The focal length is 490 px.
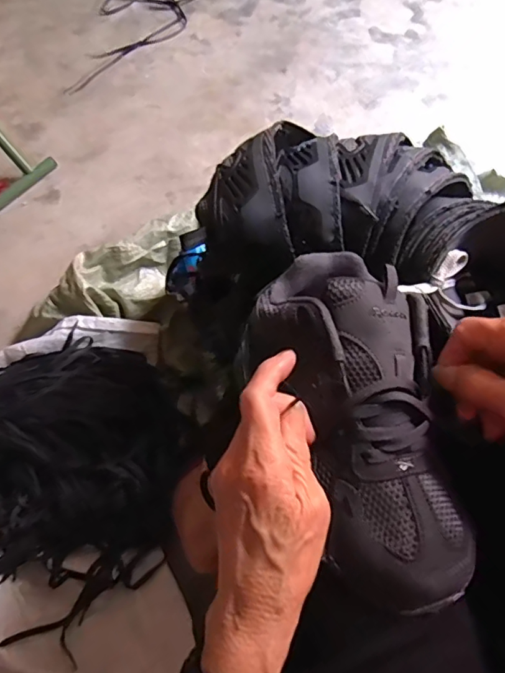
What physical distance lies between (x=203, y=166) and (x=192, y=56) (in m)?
0.30

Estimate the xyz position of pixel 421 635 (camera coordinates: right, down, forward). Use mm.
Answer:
(105, 186, 302)

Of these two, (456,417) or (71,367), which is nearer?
(456,417)

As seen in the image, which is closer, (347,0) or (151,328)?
(151,328)

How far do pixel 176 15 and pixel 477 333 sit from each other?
1.16 metres

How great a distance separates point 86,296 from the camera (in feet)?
2.47

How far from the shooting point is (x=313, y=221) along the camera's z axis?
0.45m

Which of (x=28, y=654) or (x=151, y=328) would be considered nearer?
(x=28, y=654)

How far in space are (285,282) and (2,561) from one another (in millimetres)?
585

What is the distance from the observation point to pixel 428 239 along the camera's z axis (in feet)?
1.46

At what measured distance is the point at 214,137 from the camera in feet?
3.33

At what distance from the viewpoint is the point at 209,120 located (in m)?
1.03

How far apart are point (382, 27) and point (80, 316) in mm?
944

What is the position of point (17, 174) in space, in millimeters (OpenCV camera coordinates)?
(-473, -328, 1000)

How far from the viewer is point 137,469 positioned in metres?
0.68

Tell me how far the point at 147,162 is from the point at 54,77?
313 millimetres

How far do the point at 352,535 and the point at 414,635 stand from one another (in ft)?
0.25

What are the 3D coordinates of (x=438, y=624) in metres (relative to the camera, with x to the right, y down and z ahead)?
(0.117, 0.182, 0.307)

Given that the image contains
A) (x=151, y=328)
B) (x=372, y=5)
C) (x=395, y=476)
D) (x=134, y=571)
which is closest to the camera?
(x=395, y=476)

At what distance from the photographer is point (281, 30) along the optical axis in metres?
1.09

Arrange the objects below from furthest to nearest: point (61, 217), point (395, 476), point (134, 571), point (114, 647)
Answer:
point (61, 217) > point (134, 571) > point (114, 647) > point (395, 476)

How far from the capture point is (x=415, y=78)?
3.396ft

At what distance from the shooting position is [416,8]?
43.64 inches
